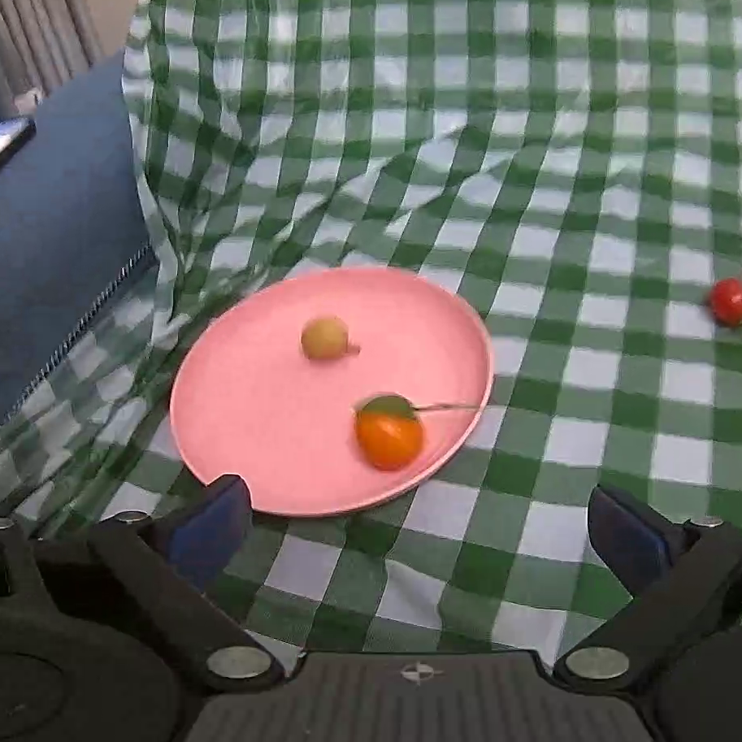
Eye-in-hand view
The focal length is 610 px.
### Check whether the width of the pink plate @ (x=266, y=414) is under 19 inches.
yes

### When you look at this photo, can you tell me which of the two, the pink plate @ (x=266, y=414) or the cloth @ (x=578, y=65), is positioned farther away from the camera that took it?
The cloth, it's more distant.

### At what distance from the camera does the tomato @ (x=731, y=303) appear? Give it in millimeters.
The tomato @ (x=731, y=303) sits about 373 millimeters away.

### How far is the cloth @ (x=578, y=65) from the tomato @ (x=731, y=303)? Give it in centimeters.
approx 32.0 centimeters

